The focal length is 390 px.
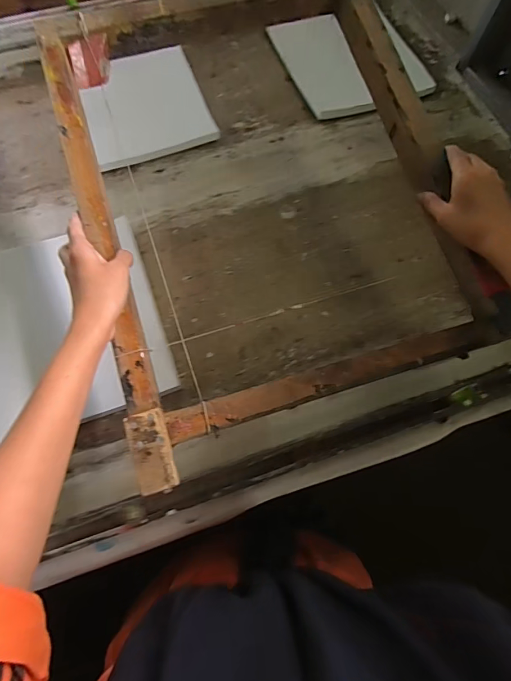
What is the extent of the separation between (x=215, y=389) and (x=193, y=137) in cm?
42.0

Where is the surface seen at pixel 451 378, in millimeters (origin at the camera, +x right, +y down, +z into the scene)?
(246, 49, 501)

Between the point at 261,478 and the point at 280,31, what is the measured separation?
2.648 ft

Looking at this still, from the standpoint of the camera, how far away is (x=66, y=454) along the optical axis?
30.8 cm

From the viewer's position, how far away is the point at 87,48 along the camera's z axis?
46.4 centimetres

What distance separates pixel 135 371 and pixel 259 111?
1.769 ft

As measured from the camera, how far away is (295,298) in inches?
21.03

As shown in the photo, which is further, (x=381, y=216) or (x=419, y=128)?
(x=381, y=216)

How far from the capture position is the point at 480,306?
1.363ft

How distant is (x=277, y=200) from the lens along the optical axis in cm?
60.5

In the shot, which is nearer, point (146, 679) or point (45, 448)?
point (146, 679)

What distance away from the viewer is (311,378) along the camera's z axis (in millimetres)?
368

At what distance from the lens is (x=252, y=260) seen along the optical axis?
0.560 m

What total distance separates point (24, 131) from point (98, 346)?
0.552 m

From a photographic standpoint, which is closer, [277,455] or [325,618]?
[325,618]

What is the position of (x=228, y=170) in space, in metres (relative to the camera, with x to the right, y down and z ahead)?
(-0.044, -0.268, 0.626)

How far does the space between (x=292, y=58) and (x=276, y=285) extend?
527mm

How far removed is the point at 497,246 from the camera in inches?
14.28

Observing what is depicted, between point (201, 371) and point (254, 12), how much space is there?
0.453m

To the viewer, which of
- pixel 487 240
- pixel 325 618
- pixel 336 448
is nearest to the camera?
pixel 325 618

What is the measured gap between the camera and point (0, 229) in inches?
22.47

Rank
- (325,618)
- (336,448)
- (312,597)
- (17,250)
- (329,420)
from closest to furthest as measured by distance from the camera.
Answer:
1. (325,618)
2. (312,597)
3. (336,448)
4. (329,420)
5. (17,250)

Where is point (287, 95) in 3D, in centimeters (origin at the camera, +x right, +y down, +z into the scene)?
(5.4, -42.4, 69.1)
